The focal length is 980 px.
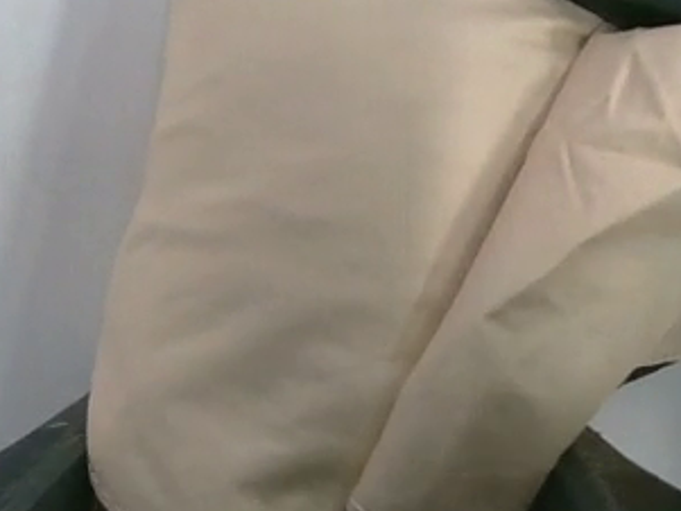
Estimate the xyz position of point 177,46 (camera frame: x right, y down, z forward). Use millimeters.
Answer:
(-19, -25, 117)

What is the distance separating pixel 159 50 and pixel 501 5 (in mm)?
69

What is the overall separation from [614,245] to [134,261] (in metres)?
0.05

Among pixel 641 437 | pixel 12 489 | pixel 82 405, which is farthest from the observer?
pixel 641 437

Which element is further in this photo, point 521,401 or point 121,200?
point 121,200

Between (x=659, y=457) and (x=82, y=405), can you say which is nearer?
(x=82, y=405)

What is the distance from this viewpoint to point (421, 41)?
103 mm

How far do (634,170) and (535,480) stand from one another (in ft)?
0.12

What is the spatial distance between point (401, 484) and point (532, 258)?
0.088ft

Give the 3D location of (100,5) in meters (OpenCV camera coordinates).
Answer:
(-0.037, -0.038, 0.152)

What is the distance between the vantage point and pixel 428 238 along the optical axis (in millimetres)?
101

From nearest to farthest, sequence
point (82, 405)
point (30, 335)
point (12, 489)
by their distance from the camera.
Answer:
point (12, 489) < point (82, 405) < point (30, 335)

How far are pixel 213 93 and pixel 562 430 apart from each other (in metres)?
0.05

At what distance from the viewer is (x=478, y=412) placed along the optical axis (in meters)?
0.10

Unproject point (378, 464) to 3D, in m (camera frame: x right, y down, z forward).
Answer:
(0.004, 0.022, 0.101)

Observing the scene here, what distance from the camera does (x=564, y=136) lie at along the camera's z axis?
0.321ft

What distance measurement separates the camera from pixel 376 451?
0.333ft

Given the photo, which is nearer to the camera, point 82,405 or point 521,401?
point 521,401

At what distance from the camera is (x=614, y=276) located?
9.7 cm

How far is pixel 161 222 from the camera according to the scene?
0.11 m

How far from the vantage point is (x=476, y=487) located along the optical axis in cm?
10.3

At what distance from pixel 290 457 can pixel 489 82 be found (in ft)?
0.14

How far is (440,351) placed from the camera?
98mm
